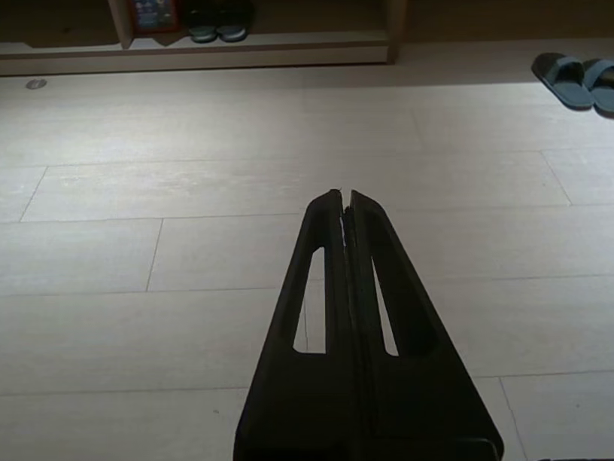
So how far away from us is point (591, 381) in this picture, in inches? 31.0 in
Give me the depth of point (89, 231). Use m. 1.030 m
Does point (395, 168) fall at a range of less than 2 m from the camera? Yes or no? yes
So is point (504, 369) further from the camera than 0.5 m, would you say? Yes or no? yes
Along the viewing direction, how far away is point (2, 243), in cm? 100.8 cm
